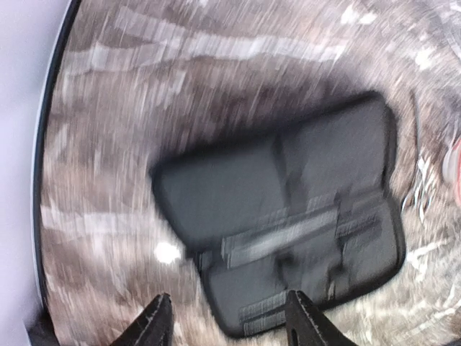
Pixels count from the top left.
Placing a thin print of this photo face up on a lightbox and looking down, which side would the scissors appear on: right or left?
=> Right
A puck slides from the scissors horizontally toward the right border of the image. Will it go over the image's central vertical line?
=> No
